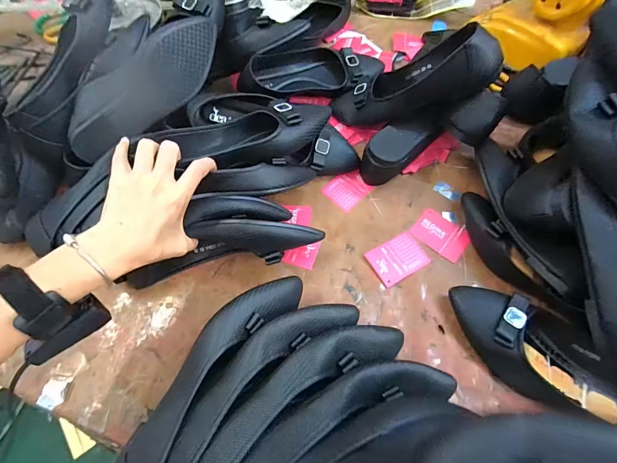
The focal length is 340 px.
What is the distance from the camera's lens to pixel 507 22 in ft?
2.012

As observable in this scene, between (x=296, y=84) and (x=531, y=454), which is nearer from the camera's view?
(x=531, y=454)

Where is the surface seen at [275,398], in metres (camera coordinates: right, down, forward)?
(-0.030, 0.154, 0.312)

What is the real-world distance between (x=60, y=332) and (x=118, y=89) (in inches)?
12.17

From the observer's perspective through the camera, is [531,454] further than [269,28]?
No

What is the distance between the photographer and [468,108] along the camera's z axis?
457 mm

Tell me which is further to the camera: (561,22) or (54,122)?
(561,22)

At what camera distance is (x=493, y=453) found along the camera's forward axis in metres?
0.212

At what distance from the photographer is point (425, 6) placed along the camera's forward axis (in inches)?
28.13

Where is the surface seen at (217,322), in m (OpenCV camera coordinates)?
(-0.094, 0.094, 0.349)

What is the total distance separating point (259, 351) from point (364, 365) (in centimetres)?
10.5

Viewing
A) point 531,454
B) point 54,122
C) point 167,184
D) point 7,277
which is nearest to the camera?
point 531,454

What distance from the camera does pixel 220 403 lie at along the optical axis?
1.021ft

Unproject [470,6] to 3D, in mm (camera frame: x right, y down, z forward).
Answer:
(327, -455, 687)

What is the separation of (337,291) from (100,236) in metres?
0.273

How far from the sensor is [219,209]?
16.46 inches

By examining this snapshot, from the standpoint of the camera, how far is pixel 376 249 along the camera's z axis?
466 millimetres

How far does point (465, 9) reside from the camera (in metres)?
0.691

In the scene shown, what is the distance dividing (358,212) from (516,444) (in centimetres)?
33.5

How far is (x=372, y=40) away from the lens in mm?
663

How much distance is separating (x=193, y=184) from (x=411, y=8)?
2.119 ft

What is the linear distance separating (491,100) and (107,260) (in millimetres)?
484

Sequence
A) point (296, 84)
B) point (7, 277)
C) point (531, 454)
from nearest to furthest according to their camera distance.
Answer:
point (531, 454) → point (7, 277) → point (296, 84)
